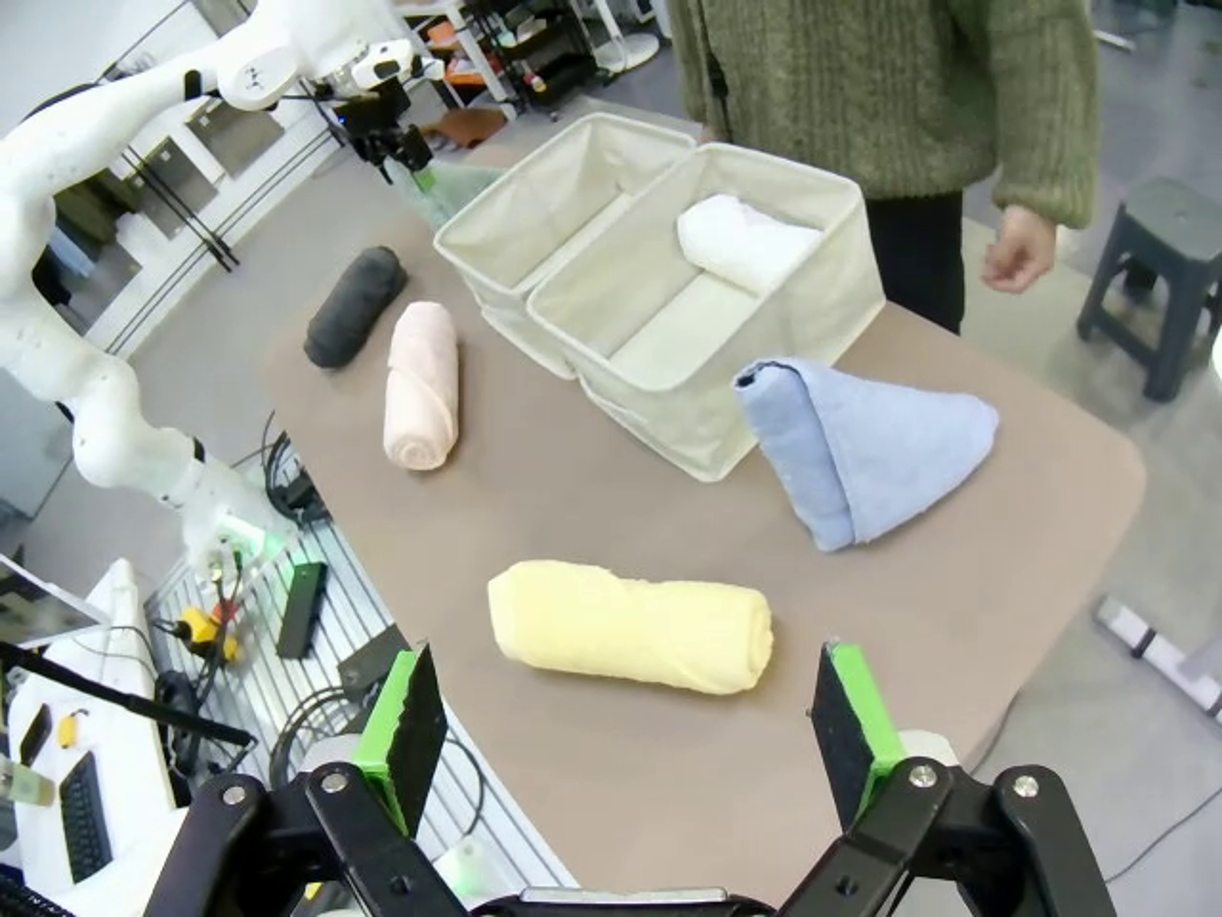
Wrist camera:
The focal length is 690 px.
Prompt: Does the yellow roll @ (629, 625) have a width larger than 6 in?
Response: No

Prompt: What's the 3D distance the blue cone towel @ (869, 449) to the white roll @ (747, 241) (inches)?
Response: Roughly 12 in

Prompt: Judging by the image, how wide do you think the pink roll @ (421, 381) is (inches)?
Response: Roughly 3 in

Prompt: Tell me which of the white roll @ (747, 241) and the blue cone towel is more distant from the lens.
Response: The white roll

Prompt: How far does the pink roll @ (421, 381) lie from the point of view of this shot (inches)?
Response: Roughly 30 in

